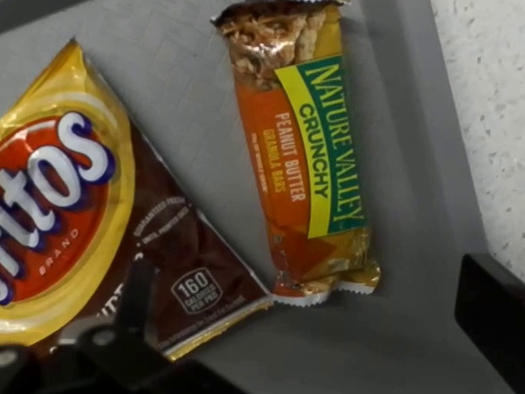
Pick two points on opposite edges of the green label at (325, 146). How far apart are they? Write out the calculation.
Actual size ≈ 6.6 cm
Edge pixels: (308, 61), (342, 231)
Apparent size = √((342 - 308)² + (231 - 61)²) = 173 px
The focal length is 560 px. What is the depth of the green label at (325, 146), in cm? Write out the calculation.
Depth = focal length × actual size / apparent size = 560 × 6.6 / 173 = 21.4 cm
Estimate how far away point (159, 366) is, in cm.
10.1
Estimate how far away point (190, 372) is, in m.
0.10
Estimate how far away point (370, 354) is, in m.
0.26
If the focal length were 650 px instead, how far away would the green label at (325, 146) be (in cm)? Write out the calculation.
Depth = focal length × actual size / apparent size = 650 × 6.6 / 173 = 24.8 cm
